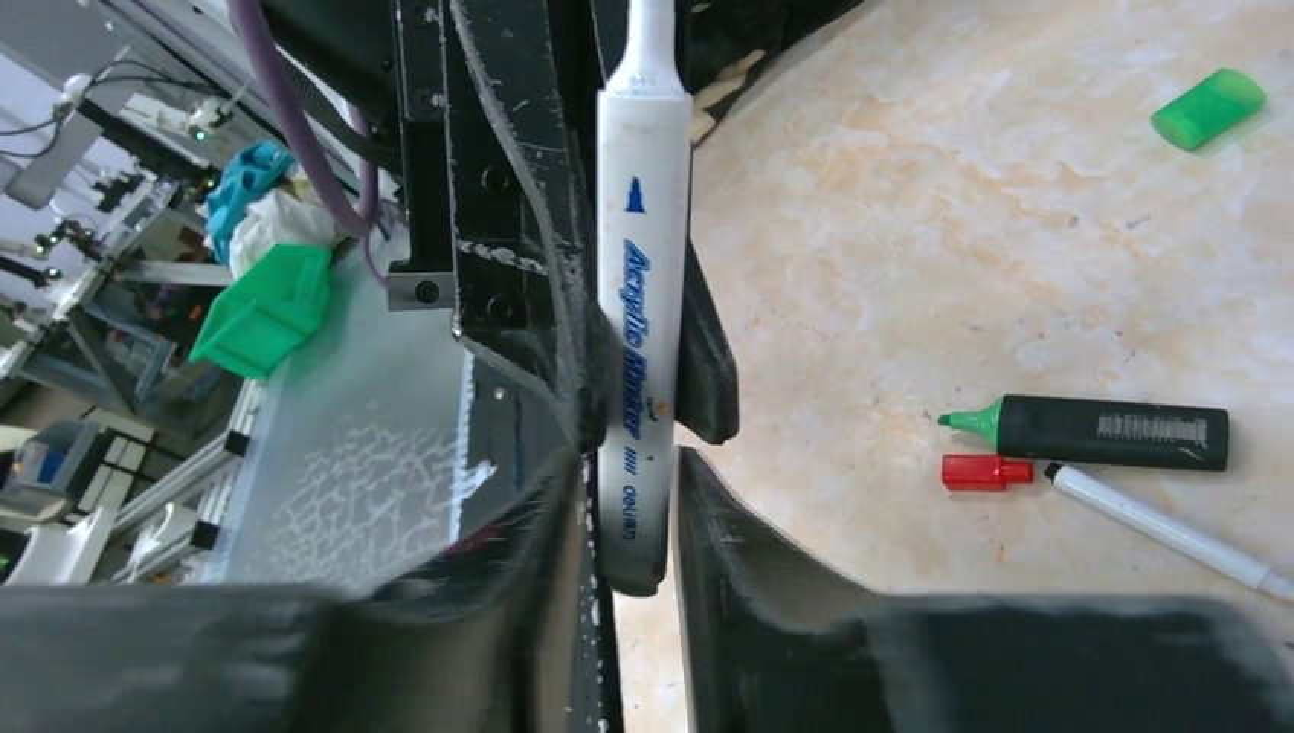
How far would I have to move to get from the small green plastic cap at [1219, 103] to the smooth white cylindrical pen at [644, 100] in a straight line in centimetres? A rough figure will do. 34
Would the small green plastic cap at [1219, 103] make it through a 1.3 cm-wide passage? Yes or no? No.
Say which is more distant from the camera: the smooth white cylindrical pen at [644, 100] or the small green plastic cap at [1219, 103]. small green plastic cap
